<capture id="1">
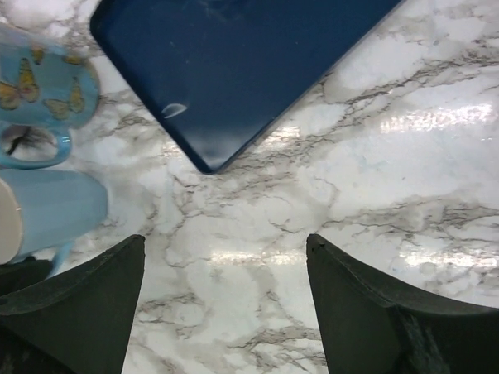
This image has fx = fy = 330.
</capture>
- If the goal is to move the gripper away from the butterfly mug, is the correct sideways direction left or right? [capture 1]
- right
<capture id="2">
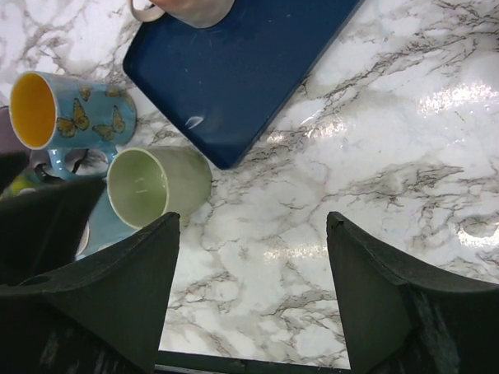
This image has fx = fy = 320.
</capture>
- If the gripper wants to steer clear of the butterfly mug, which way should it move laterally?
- right
